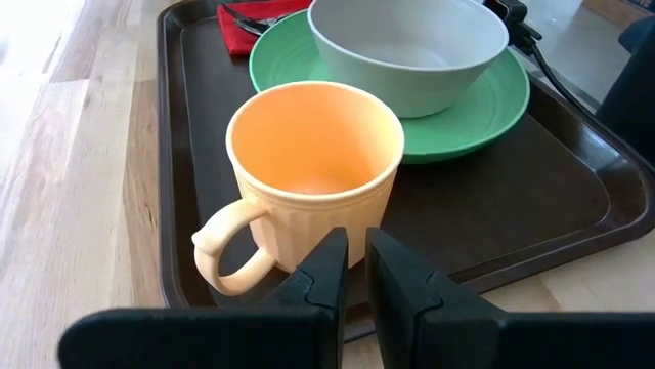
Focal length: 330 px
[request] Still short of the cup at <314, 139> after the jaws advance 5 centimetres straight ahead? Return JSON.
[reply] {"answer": true}
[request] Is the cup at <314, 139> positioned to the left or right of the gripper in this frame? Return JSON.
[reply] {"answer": "left"}
